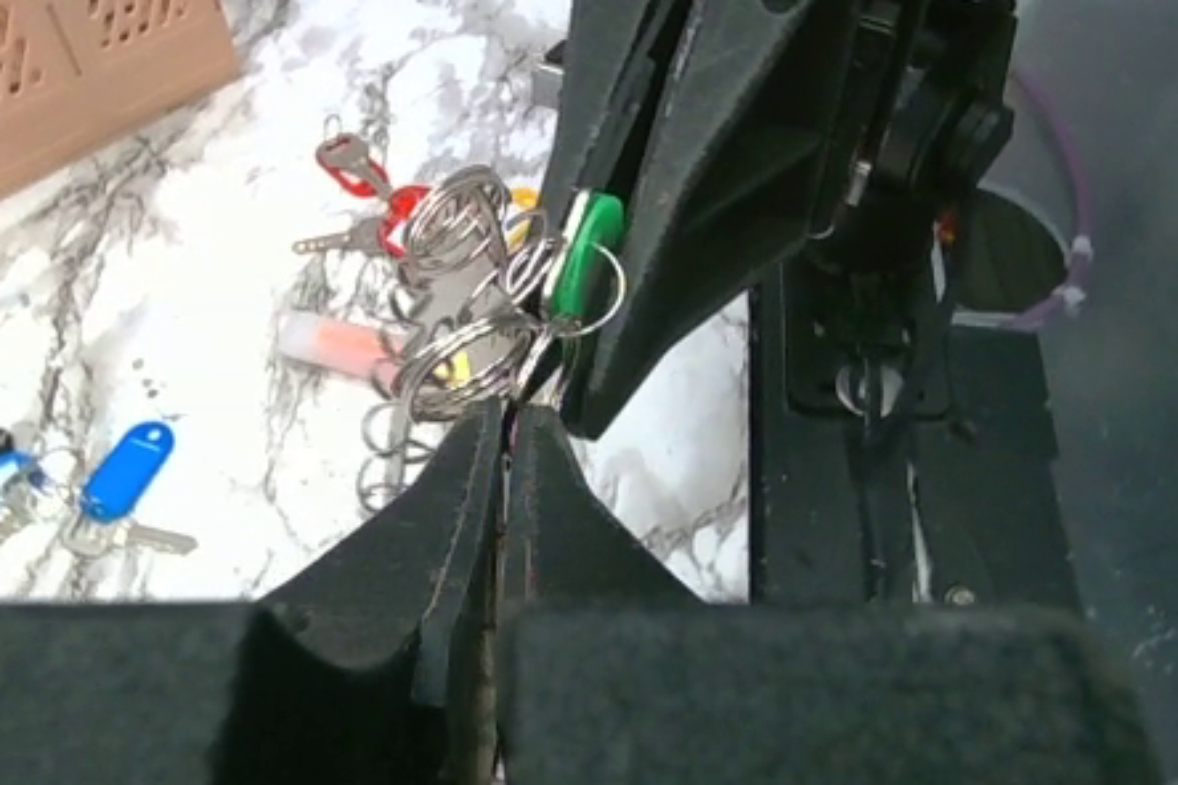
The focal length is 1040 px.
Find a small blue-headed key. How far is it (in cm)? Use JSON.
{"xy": [136, 457], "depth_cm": 43.2}
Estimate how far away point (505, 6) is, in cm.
63.3
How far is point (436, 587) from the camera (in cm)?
8.3
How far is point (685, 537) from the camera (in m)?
0.417
